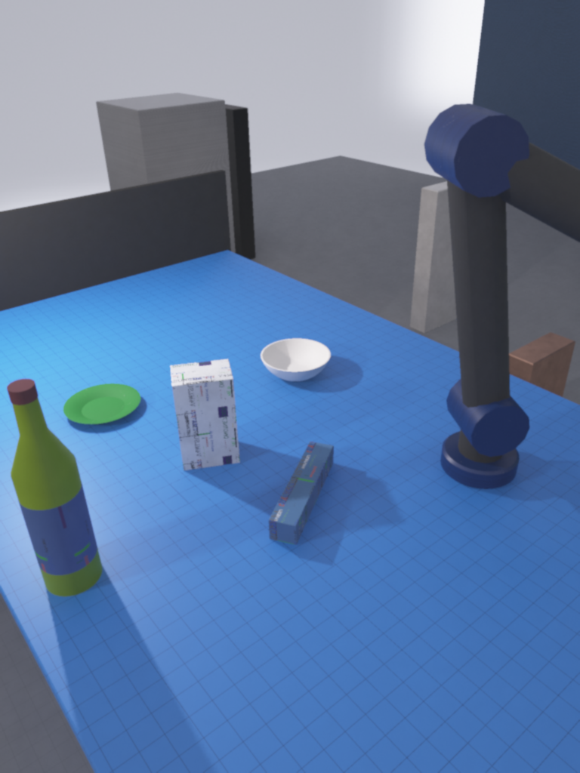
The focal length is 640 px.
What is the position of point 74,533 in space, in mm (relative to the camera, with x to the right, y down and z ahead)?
(-269, 183, 794)

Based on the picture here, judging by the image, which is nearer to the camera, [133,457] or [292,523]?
[292,523]

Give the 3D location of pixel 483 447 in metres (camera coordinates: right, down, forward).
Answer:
(0.293, 0.092, 0.962)

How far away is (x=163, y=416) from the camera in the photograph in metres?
1.197

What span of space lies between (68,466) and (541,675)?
0.599m

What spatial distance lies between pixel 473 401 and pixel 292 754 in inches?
21.15

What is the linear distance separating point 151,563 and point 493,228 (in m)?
0.636

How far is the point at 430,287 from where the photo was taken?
3058 mm

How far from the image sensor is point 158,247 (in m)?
1.841

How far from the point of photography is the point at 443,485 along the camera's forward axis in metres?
1.009

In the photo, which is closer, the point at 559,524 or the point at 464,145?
the point at 464,145

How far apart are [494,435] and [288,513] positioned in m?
0.329

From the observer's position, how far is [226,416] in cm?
101.8

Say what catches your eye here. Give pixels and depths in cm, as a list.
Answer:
- plate [101,403]: 123.3 cm

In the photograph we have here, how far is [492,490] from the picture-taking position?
0.997m

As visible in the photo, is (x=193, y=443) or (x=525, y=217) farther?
(x=525, y=217)

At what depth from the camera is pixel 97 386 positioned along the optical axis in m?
1.267

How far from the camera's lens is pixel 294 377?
1257mm
